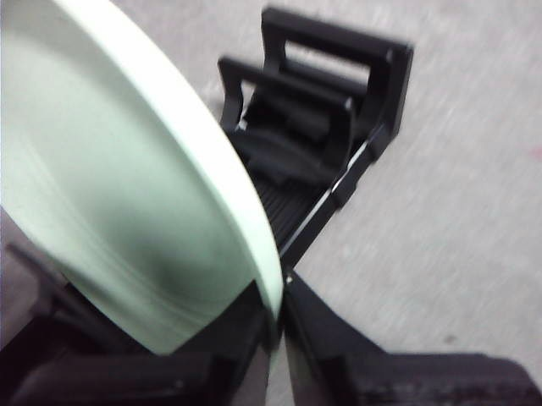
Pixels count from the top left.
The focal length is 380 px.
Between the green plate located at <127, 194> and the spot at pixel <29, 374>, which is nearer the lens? The green plate located at <127, 194>
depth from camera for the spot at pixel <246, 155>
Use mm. About 292 millimetres
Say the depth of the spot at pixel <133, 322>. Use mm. About 189 millimetres
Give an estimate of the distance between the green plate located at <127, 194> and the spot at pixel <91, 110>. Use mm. About 33 millimetres
